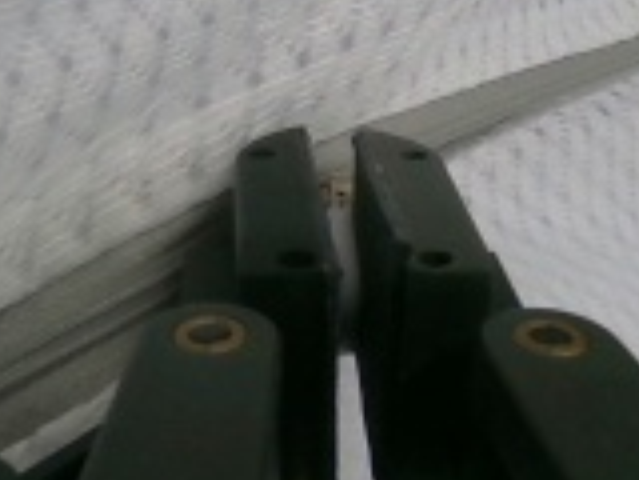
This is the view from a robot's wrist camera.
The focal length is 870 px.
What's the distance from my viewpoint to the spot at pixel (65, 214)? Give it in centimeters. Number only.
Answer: 9.8
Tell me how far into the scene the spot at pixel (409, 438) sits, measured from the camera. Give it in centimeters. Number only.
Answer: 8.7
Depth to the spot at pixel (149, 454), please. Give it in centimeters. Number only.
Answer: 6.2
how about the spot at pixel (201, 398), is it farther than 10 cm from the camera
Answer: nope
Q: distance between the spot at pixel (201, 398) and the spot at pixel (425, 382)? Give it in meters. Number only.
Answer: 0.026
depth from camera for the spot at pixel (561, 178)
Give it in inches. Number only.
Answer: 6.8
